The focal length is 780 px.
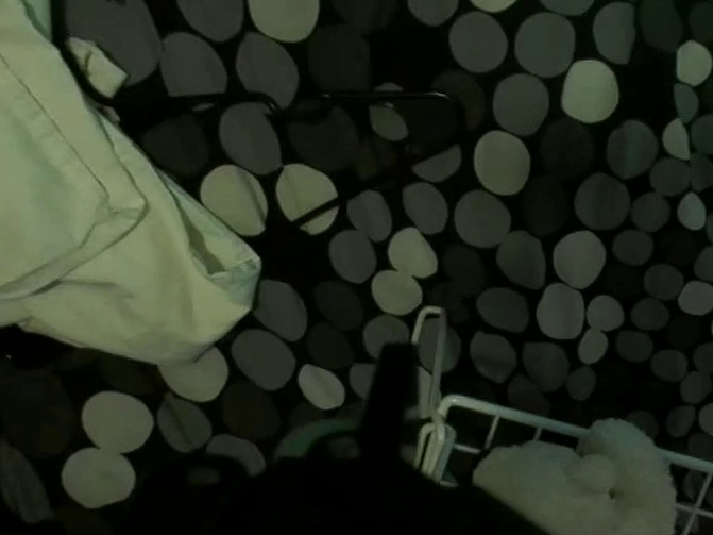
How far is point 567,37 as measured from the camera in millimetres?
540

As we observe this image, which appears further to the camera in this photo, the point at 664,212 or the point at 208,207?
the point at 208,207

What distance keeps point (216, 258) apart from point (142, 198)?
0.219 ft

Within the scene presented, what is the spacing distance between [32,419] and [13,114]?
25.4 centimetres

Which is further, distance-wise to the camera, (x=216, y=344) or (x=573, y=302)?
(x=216, y=344)

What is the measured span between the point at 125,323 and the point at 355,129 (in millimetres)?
226

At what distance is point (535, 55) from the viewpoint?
548 millimetres

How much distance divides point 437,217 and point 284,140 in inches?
4.97

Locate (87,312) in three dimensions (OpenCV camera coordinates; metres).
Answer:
(-0.196, 0.034, 0.616)

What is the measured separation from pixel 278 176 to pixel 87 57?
153 millimetres

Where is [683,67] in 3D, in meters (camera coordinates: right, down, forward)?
(0.233, -0.144, 0.533)

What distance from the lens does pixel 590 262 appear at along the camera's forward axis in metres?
0.573

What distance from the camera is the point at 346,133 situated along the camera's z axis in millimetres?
587

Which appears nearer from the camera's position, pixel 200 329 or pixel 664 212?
pixel 664 212

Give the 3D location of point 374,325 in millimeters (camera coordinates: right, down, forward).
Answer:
(15, 47, 630)

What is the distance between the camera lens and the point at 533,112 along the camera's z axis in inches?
21.89

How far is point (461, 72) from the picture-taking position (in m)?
0.561

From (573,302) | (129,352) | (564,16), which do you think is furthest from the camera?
(129,352)

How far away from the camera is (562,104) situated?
0.551 meters

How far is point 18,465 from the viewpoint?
0.690 m

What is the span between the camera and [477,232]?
58.5cm

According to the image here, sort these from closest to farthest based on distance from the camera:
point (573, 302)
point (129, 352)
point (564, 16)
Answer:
point (564, 16)
point (573, 302)
point (129, 352)

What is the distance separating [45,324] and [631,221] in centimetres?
44.7
